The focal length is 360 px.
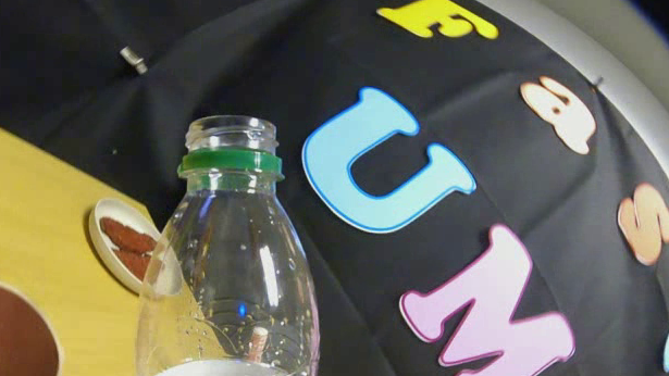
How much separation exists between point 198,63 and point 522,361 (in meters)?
1.18

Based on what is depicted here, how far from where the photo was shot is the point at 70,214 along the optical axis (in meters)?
0.46

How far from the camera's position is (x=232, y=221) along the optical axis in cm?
9.6

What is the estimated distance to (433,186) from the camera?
74.3cm

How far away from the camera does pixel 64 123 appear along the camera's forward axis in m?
0.83

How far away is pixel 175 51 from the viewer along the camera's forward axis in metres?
0.94

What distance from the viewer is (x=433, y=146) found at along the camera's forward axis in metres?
0.79

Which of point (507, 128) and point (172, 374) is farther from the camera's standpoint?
point (507, 128)

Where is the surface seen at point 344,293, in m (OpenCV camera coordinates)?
(0.024, 0.225, 0.647)

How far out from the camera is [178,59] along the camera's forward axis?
0.94 meters

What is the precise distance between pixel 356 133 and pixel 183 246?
0.76 meters

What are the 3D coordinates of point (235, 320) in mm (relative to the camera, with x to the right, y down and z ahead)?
(-25, 39, 84)

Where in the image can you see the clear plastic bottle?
(226, 337)

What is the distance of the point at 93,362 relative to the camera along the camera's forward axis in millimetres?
260

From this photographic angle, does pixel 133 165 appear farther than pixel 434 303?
Yes

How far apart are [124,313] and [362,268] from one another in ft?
1.44

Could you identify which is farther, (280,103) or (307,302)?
(280,103)

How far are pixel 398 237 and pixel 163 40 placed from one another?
0.88m
